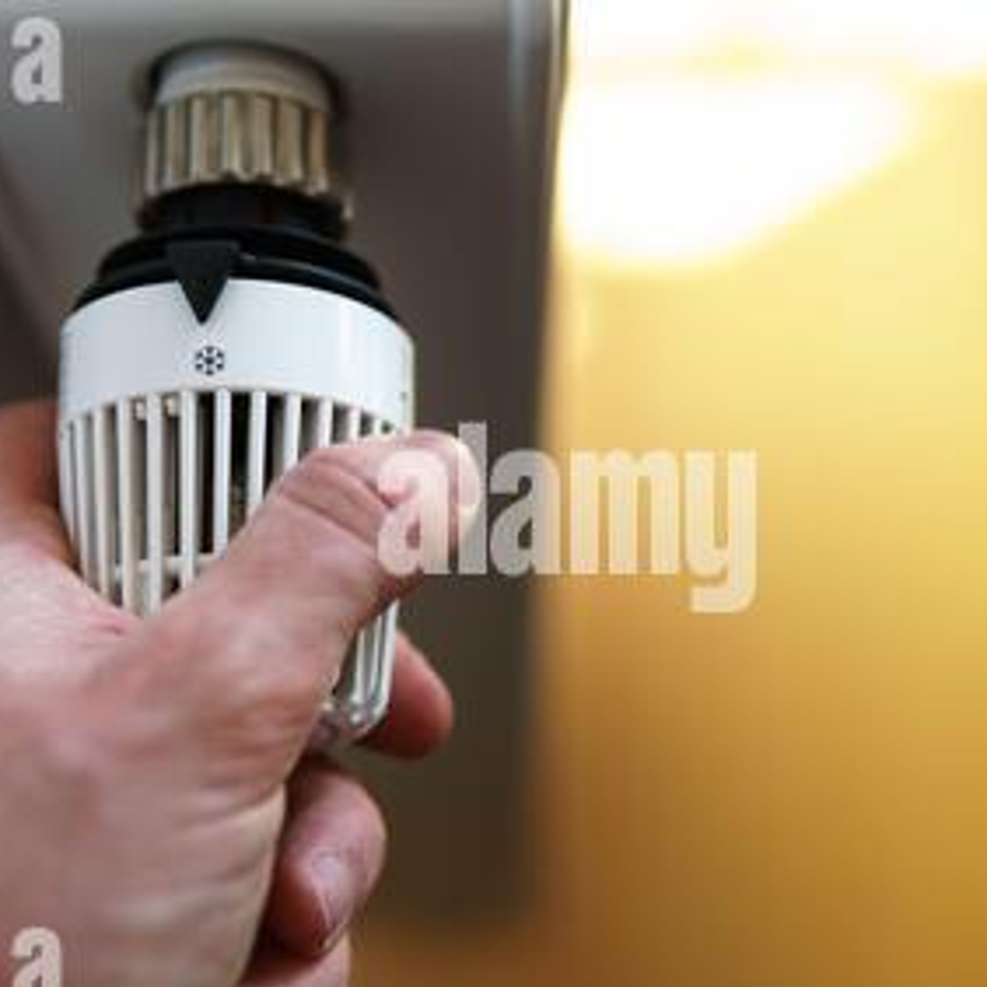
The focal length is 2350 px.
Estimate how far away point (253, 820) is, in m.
0.357
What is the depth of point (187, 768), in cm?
34.8
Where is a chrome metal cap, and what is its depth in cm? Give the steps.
Pixel: (243, 124)
Opposite edges: (148, 113), (330, 138)
Apparent span = √((330 - 148)² + (138 - 113)²) = 184 px
Actual span ≈ 3.0 cm
Depth = focal length × actual span / apparent span = 2350 × 3.0 / 184 = 38.3 cm
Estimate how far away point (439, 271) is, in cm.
43.5
